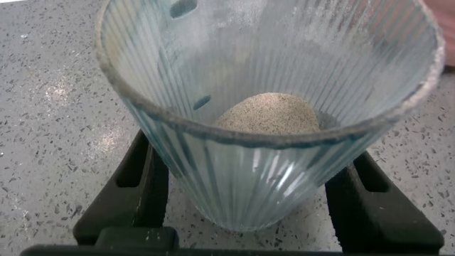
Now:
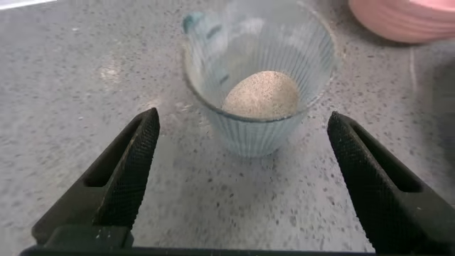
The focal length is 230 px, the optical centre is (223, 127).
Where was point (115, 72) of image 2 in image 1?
[64, 92]
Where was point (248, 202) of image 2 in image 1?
out of view
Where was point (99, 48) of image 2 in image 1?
[49, 59]
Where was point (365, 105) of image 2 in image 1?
[405, 150]
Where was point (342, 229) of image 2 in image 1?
out of view
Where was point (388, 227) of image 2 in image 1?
on the gripper
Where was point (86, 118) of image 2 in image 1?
[10, 154]
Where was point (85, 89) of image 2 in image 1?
[19, 113]
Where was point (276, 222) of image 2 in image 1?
out of view
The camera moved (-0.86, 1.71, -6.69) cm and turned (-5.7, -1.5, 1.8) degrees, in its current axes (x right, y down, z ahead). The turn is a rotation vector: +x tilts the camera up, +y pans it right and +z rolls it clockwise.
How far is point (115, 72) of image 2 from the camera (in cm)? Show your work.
Same point in image 1: (64, 92)
Lens distortion: small
With the camera's turn undone = (64, 92) rotated by (5.7, 1.5, -1.8) degrees = (68, 74)
Shift in x = 68 − 115 = -47 px
Pixels from centre = 68 − 223 = -155 px
Depth = (focal length × move right − pixels from centre × move ahead) / shift = (230 × (-0.86) − (-155) × (-6.69)) / (-47) = (-197.8 − 1036.95) / (-47) = -1234.75 / (-47) = 26.3 cm
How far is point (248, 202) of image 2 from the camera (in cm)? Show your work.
Same point in image 1: out of view, so can't triangulate
Depth ≈ 19.8 cm
